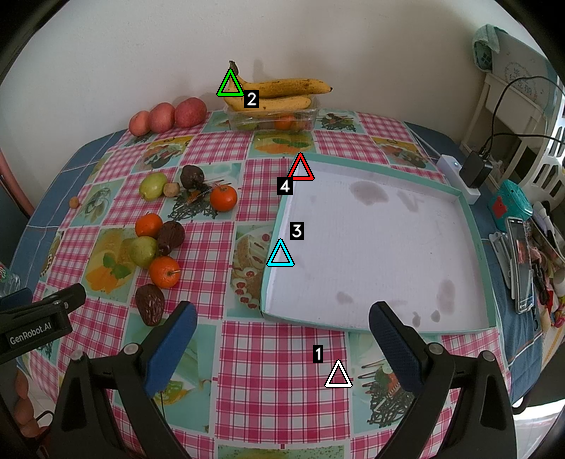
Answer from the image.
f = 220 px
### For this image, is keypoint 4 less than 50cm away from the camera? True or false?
true

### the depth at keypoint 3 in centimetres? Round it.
25cm

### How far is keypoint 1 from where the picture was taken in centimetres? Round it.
18cm

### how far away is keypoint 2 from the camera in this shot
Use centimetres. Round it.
34cm

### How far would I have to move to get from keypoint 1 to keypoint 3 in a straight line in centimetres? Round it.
15cm

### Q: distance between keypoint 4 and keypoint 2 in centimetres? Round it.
25cm

